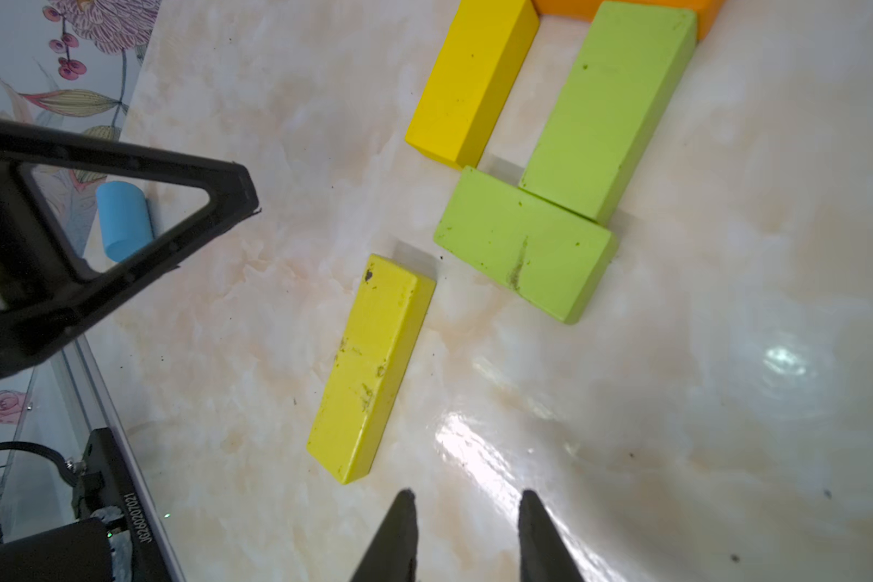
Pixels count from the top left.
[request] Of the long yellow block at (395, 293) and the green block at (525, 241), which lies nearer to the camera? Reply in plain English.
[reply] The nearer to the camera, of the long yellow block at (395, 293) and the green block at (525, 241), is the green block.
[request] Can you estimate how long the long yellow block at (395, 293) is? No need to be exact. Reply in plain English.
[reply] The longest visible dimension of the long yellow block at (395, 293) is 4 inches.
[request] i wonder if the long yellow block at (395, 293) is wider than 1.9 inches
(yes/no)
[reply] No
